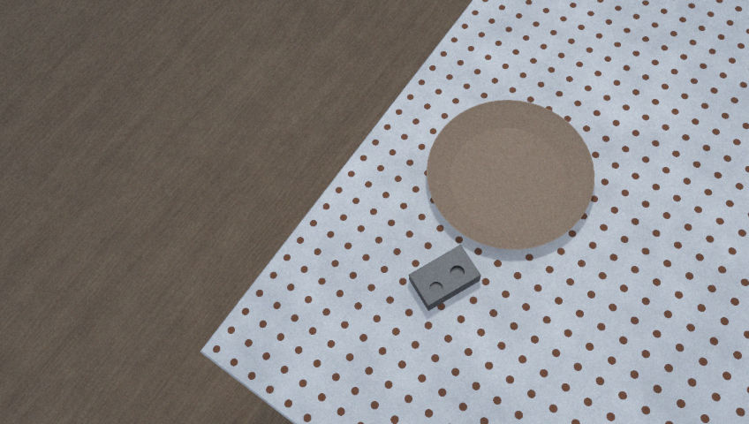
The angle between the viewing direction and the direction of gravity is 23 degrees.
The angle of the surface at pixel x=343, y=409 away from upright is 90 degrees.
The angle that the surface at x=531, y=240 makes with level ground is 38 degrees.
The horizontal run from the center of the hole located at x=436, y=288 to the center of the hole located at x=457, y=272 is 0.031 meters.
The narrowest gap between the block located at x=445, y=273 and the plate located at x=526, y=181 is 0.012 meters.
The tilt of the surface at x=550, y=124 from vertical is 53 degrees.
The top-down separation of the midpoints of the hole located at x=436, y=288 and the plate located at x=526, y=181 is 0.174 meters.
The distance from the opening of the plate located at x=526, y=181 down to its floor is 0.021 meters.
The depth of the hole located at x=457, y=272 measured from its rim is 0.008 meters.
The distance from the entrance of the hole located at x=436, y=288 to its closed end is 0.005 meters.
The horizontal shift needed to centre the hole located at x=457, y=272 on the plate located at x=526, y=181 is 0.145 meters.
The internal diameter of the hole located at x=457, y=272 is 0.017 meters.
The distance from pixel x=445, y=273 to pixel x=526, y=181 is 0.164 meters.
